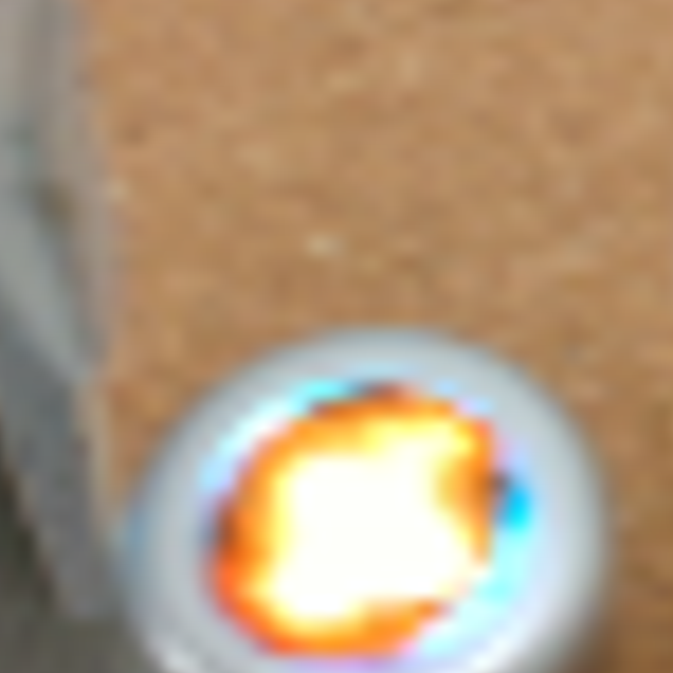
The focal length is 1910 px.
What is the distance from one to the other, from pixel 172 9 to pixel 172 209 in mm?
49

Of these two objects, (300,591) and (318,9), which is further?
(318,9)

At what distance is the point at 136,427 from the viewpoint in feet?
1.033

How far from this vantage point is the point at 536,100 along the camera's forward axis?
0.349 m

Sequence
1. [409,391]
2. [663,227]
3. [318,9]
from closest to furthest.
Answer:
1. [409,391]
2. [663,227]
3. [318,9]

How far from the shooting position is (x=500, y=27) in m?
0.360

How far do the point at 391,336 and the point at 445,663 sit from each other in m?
0.051

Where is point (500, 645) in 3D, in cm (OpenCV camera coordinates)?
(2.1, 4.0, 24.9)

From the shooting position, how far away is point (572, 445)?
26.6 centimetres

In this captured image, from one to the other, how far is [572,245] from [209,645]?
0.113 meters

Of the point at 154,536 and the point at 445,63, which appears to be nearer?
the point at 154,536

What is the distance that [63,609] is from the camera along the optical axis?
1638 millimetres

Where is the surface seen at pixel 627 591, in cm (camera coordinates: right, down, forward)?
(4.4, 3.9, 29.2)

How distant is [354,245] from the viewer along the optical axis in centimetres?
33.3

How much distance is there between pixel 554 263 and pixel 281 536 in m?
0.095

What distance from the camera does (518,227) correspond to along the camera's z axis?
33.3cm

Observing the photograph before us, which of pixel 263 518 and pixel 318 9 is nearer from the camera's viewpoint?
pixel 263 518

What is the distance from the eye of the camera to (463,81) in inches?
13.89

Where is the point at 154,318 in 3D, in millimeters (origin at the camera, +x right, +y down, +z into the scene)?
(-31, -3, 327)

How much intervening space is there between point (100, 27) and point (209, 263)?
2.45 inches

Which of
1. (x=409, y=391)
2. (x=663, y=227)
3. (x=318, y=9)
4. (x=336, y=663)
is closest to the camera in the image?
(x=336, y=663)

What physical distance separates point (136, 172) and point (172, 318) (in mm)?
33

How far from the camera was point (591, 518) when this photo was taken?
26.0cm
